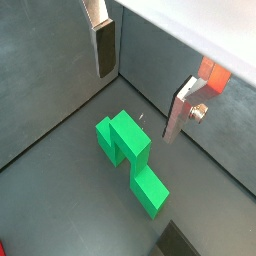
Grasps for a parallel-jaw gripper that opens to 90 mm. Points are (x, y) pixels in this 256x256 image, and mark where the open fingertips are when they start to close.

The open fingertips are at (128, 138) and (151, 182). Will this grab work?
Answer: No

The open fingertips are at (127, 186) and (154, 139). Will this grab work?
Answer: Yes

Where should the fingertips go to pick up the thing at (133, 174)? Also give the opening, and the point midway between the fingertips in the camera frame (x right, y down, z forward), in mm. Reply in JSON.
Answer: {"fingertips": [[114, 168], [146, 132]], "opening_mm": 74, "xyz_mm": [11, 24, 254]}

